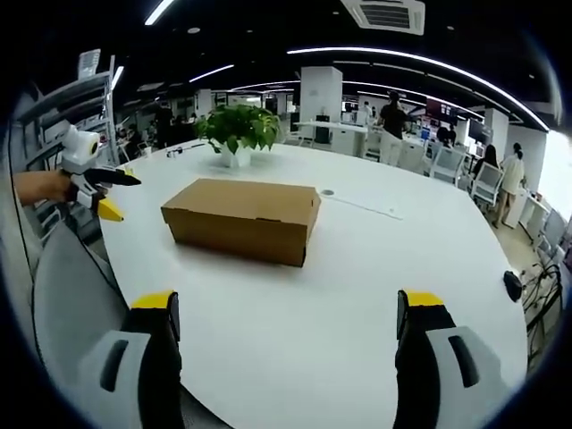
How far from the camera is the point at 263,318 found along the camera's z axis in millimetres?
237

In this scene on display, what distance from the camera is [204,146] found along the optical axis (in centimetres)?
134.0

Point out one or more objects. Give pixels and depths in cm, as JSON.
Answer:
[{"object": "shoe box", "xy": [241, 219], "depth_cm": 29.6}]

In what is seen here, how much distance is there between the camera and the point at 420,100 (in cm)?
418.3

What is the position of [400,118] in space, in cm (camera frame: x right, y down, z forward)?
(155.0, -126.8, 200.0)

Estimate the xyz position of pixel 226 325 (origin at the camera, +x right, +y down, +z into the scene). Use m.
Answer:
(-0.086, 0.162, 0.222)

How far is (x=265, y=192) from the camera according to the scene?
0.374 metres

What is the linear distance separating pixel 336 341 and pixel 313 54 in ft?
18.399

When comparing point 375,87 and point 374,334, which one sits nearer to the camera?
point 374,334

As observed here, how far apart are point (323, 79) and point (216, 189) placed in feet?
19.098

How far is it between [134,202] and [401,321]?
0.786 metres

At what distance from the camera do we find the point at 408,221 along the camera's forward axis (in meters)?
0.455

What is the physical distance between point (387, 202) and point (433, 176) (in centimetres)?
209.1

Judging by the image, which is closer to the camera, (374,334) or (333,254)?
(374,334)

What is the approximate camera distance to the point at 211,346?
0.190 metres

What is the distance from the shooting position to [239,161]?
0.806 metres

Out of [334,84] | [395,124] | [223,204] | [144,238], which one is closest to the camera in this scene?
[223,204]

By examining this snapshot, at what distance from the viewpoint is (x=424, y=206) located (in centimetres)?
52.8
